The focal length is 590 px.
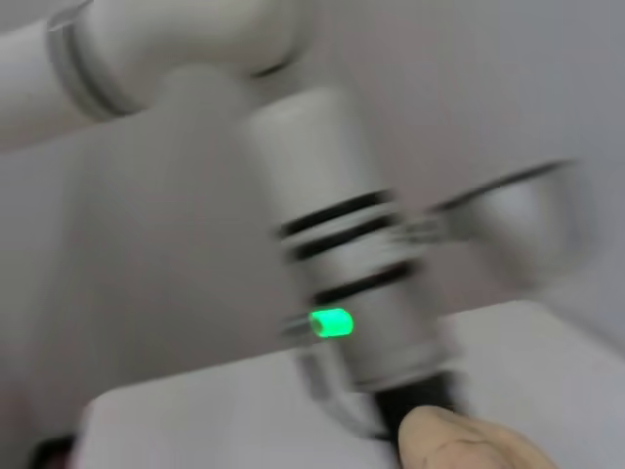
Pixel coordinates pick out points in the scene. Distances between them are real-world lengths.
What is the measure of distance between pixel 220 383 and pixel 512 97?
45.4cm

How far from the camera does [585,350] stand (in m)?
0.64

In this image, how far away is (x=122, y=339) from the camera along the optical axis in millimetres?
1091

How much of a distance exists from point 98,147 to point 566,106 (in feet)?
2.34

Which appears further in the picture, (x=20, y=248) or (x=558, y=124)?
(x=20, y=248)

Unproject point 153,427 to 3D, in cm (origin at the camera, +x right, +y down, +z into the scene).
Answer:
(-16.8, 19.5, 60.7)

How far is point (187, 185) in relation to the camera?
990 millimetres

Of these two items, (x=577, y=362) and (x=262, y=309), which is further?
(x=262, y=309)

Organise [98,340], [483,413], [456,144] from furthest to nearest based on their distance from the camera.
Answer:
[98,340] → [456,144] → [483,413]

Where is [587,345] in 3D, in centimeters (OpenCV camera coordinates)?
(29.1, 11.9, 64.9)

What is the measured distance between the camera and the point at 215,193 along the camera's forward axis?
1.00 m

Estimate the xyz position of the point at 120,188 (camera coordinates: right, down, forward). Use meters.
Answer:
(-0.331, -0.080, 0.991)

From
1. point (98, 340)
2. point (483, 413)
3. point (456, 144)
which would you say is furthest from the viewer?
point (98, 340)

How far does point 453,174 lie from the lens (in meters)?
0.81

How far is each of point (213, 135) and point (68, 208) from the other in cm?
27.8

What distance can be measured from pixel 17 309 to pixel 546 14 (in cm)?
97.0

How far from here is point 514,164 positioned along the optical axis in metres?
0.68

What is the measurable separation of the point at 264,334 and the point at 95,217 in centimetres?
36.0

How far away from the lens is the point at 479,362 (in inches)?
25.33

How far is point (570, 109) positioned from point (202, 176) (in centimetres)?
60.1

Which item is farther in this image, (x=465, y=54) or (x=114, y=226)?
(x=114, y=226)

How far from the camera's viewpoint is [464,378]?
2.023 ft

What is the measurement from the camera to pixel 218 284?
3.466 feet
